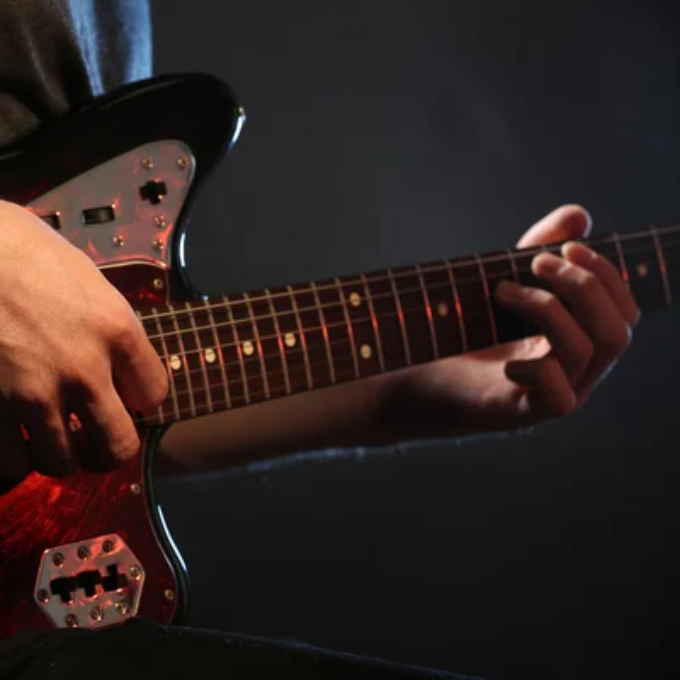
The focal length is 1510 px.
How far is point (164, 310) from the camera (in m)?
0.728
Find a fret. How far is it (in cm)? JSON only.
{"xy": [204, 359], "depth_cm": 73.3}
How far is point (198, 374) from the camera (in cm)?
73.1
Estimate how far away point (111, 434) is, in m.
0.671
